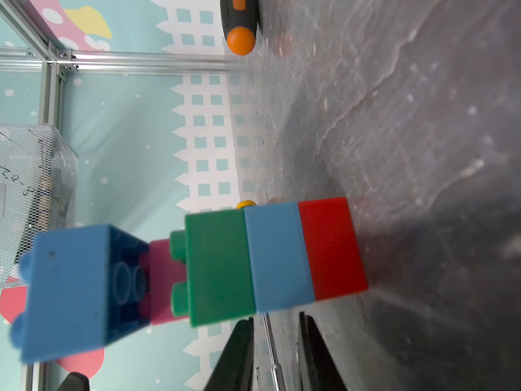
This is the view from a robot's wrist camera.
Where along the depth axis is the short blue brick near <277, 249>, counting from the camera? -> 0.075 metres
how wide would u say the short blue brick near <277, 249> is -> 0.018 metres
